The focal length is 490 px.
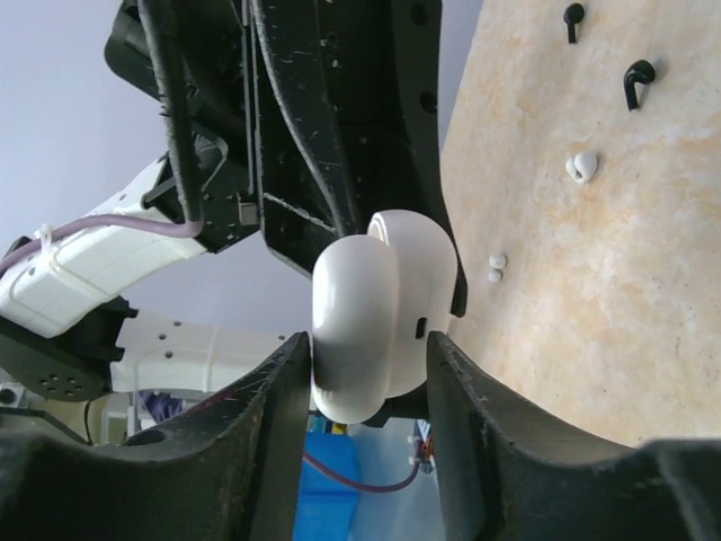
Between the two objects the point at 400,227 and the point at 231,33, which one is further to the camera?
the point at 231,33

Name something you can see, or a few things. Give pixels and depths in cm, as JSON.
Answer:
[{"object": "case", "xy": [377, 304], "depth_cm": 13.0}]

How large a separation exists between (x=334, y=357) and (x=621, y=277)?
25.2 centimetres

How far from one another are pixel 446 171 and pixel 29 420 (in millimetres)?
731

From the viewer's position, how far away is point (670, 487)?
3.1 cm

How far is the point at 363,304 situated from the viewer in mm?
130

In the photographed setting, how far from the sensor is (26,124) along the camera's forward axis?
657 mm

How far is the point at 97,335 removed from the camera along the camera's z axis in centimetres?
43.4

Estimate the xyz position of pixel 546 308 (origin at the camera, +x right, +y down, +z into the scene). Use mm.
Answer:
(152, 31, 390)

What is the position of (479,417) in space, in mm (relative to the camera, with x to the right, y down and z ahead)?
(21, 25, 83)

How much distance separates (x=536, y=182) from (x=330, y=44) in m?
0.305

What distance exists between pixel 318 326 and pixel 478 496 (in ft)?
0.244

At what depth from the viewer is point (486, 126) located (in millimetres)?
554

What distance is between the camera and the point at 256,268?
78.6 cm

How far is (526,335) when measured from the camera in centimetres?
41.4

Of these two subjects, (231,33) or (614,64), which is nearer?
(231,33)

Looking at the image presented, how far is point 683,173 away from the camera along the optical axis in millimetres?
274

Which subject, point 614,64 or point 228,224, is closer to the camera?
point 228,224
